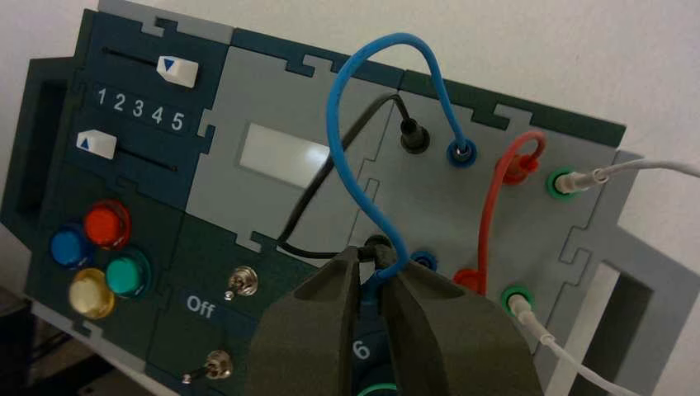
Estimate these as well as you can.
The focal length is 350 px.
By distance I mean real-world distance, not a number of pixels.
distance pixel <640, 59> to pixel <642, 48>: 7 mm
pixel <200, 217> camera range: 205 mm
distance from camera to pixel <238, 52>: 194 mm
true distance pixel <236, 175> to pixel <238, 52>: 68 mm
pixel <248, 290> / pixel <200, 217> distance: 52 mm
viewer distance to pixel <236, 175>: 198 mm
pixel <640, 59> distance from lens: 220 mm
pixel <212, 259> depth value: 204 mm
